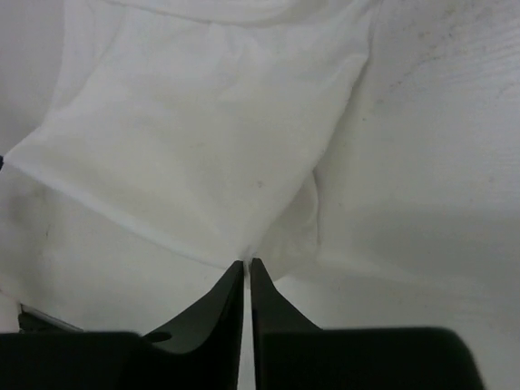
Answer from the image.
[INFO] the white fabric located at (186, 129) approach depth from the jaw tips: 14 centimeters
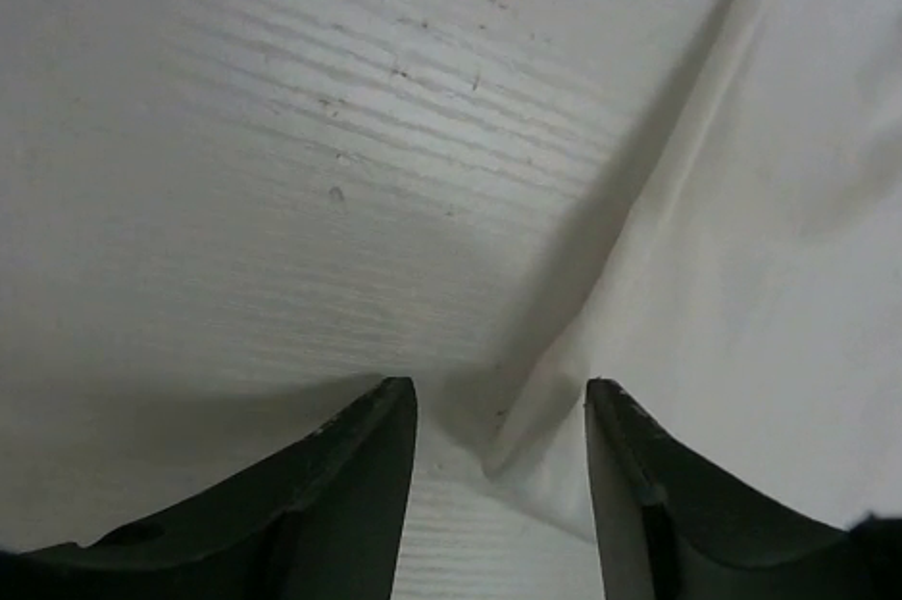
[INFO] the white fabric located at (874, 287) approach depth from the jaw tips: 7 centimeters
